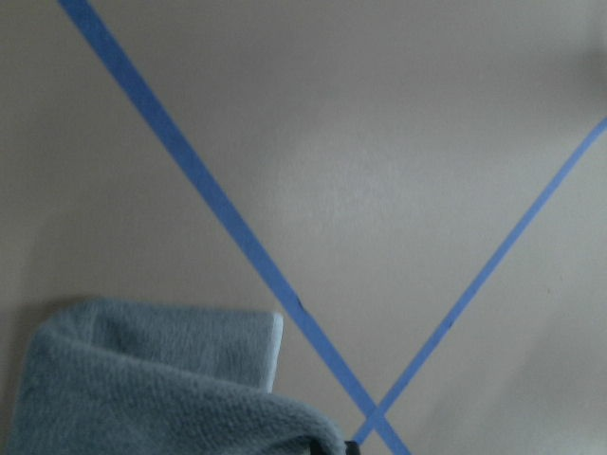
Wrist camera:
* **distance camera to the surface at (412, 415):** 302 mm
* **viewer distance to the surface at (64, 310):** 183 mm
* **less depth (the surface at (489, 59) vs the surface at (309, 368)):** the surface at (309, 368)
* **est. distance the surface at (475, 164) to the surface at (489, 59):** 74 mm
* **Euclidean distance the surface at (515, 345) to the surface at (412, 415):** 117 mm
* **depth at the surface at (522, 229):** 347 mm
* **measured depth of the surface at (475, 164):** 311 mm
